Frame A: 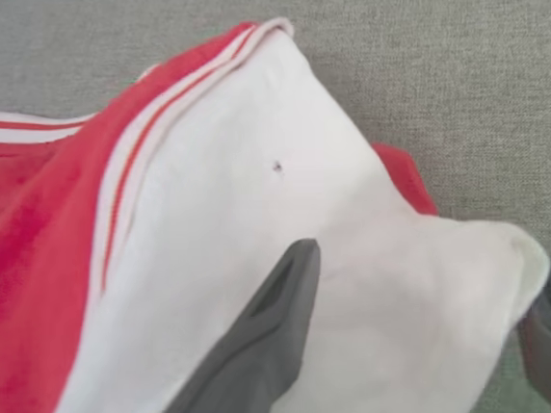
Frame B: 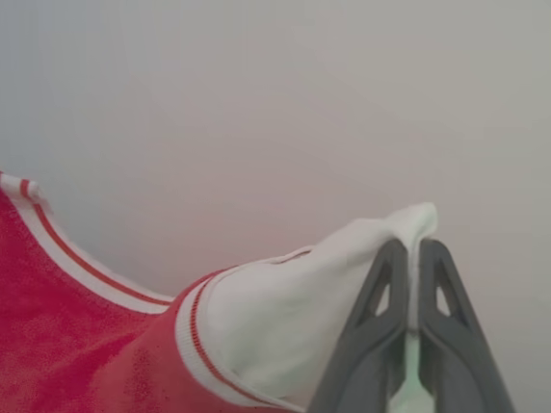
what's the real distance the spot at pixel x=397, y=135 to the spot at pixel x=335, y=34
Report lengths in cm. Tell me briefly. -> approx 7.2 centimeters
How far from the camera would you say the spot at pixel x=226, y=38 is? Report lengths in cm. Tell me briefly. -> 32.9 centimeters from the camera.
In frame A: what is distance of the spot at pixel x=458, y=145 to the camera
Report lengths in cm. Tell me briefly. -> 15.4 centimeters.
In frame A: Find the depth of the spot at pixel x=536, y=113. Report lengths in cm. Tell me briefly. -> Looks like 14.7 centimeters.
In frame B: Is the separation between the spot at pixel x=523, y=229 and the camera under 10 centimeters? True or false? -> False
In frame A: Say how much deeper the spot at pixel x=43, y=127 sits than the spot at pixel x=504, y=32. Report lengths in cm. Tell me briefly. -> Something like 7.0 centimeters.
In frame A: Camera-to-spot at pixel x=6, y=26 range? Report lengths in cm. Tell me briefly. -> Close to 28.1 centimeters.
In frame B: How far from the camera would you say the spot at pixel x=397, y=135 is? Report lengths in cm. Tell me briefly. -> Depth: 28.9 centimeters.
